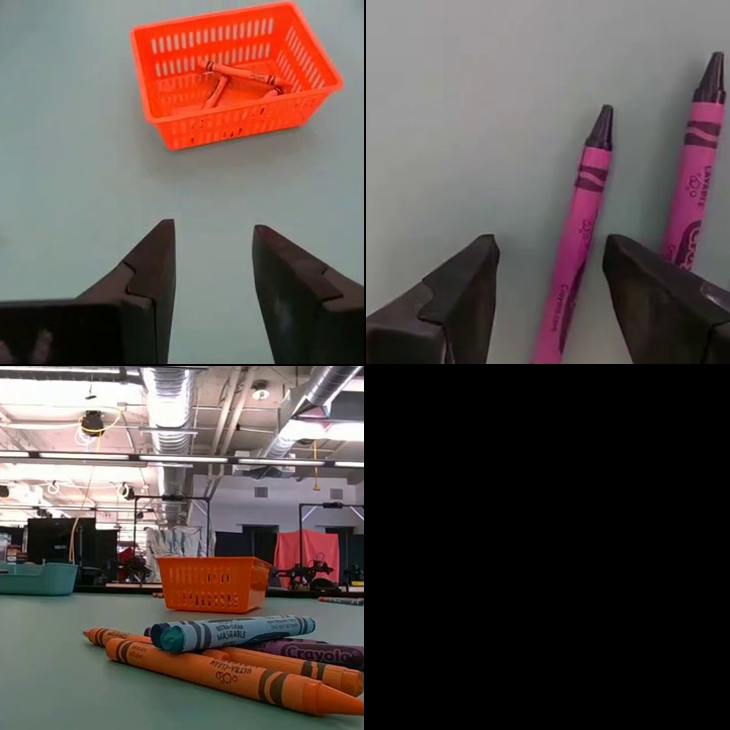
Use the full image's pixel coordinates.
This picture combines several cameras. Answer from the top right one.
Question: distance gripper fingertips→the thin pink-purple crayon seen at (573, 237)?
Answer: 0.6 inches

